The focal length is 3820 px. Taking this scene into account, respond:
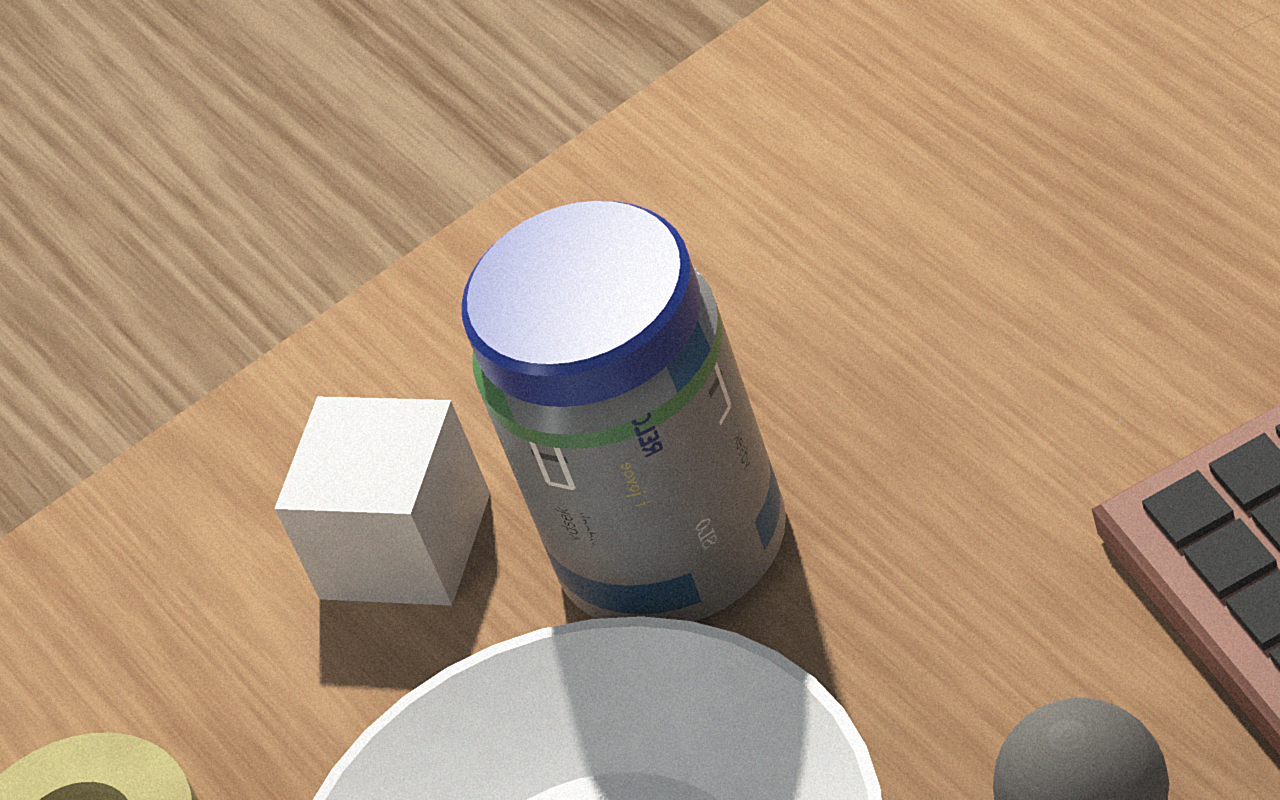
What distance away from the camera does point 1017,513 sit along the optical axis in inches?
37.45

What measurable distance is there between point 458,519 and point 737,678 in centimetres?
10.3

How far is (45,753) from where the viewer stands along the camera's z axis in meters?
0.95

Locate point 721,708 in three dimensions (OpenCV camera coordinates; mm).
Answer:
(20, 74, 915)

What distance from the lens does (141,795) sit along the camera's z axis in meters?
0.94

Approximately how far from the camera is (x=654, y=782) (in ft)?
3.01

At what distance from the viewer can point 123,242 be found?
2.39m

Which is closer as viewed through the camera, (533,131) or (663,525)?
(663,525)

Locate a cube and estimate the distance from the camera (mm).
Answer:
(383,500), 956 mm

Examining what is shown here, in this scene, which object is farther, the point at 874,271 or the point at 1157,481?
the point at 874,271

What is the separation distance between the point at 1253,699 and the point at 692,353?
0.15 meters

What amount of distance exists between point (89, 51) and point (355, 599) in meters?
1.59

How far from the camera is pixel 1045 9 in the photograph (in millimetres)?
1069

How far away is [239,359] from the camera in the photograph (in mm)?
2294

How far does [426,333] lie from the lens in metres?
1.04

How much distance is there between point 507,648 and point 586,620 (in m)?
0.02

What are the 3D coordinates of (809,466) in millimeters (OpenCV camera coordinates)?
(43, 17, 979)
